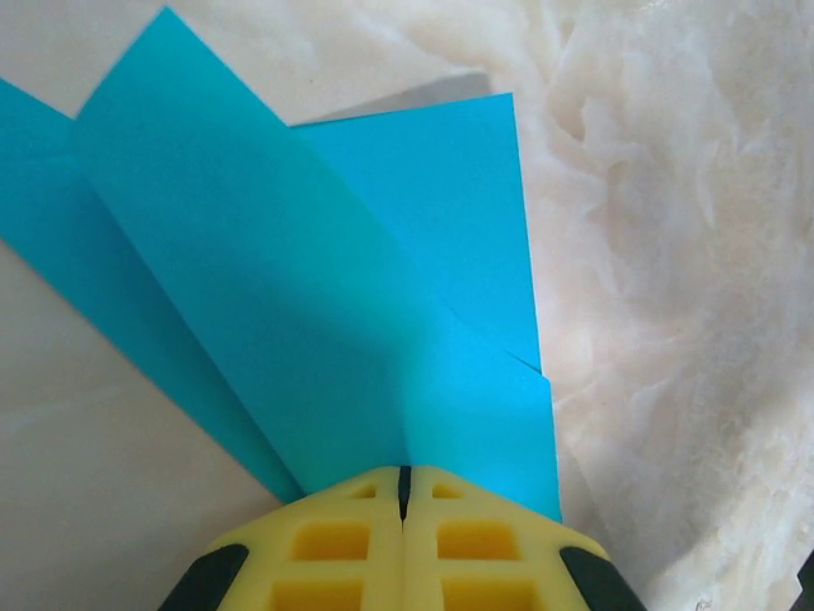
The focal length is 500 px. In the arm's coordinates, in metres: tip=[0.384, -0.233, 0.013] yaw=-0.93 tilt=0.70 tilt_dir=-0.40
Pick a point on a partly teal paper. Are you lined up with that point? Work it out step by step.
Partly teal paper: pixel (354, 368)
Going straight down, the gripper lands at: (398, 489)
Error right in the image ≈ -0.010 m
Error up in the image ≈ 0.025 m
Image right, in the arm's axes = (cos(yaw), sin(yaw)) = (cos(-0.93), sin(-0.93)) = (0.598, -0.802)
Image up, in the arm's axes = (-sin(yaw), cos(yaw)) = (0.802, 0.598)
Move = error right * image right + error up * image up = -0.010 * (0.598, -0.802) + 0.025 * (0.802, 0.598) = (0.014, 0.023) m
Goal = tip + move = (0.384, -0.233) + (0.014, 0.023) = (0.398, -0.210) m
Distance to move = sqrt(0.014^2 + 0.023^2) = 0.027 m
Lined up (within 0.02 m)? 0.027 >= 0.02, so no
